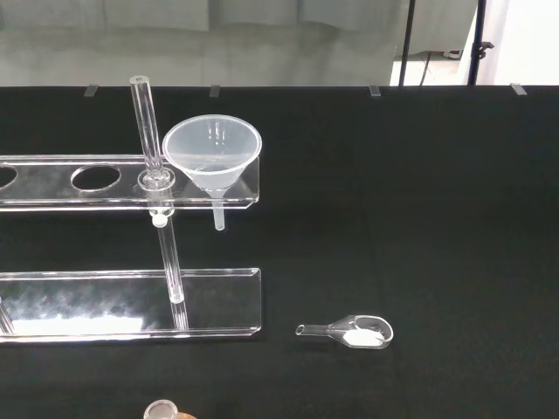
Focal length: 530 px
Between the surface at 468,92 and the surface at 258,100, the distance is forty-one centimetres.
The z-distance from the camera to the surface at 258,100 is one hundred one centimetres.
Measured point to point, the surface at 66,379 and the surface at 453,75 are one hundred forty-four centimetres apart.
